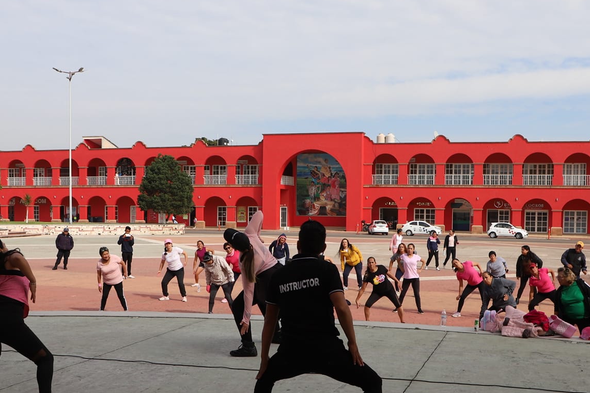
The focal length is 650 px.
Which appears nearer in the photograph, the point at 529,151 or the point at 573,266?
the point at 573,266

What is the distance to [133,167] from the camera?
63736 millimetres

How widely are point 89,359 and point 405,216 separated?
49.8 meters

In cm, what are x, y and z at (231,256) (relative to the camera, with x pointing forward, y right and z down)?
(1259, -124, 117)

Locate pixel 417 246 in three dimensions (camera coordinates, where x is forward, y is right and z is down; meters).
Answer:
(35.79, 6.82, 2.80)

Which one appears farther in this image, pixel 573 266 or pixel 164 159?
pixel 164 159

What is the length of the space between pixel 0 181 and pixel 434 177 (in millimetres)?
39279

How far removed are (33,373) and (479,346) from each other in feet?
15.8

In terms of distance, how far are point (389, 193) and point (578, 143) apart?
1557cm

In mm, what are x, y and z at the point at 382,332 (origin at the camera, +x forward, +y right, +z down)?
(8199, 1125, 1753)

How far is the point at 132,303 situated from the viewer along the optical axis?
1391cm

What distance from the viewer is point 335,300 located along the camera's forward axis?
3.81m

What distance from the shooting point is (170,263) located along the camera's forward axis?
14.2 meters

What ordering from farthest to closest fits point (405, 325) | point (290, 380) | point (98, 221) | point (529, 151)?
1. point (98, 221)
2. point (529, 151)
3. point (405, 325)
4. point (290, 380)

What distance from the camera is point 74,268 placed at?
841 inches

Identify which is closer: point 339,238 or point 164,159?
point 339,238

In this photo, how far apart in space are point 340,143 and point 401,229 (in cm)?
1024

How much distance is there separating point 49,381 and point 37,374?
0.13 m

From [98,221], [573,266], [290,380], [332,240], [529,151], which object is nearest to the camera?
[290,380]

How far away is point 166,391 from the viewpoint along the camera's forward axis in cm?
552

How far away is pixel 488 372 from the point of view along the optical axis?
6.13 m

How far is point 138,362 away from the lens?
21.6ft

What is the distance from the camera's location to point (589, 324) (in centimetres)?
816
